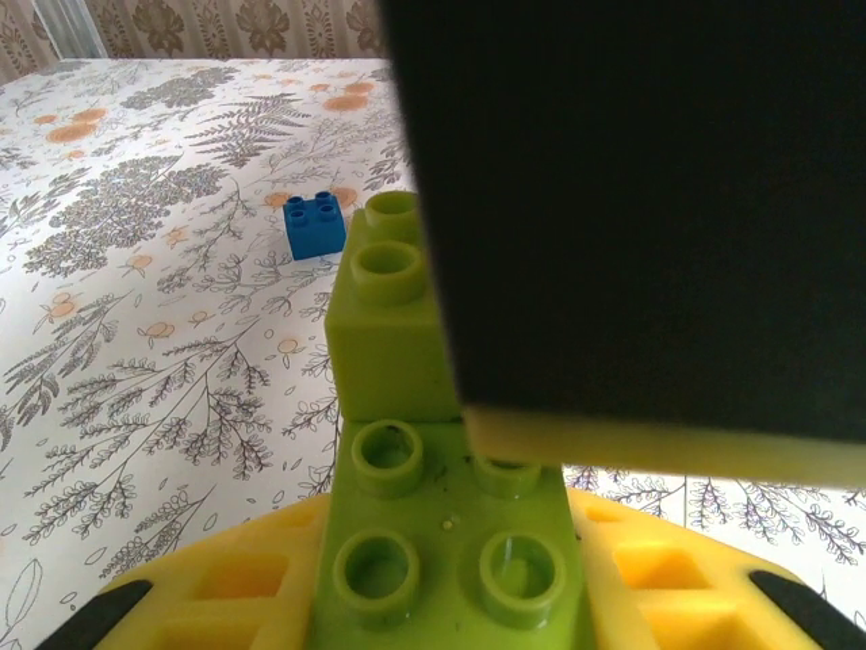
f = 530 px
Operator: To separate the loose blue brick at [313, 225] from the gripper, is it good advice to move the loose blue brick at [313, 225] toward the camera image's left?
Robot: Yes
Operator: Scanning the gripper left-to-right across the camera view, does it line up with the loose blue brick at [313, 225] before or after crossing where it is now?
Robot: Before
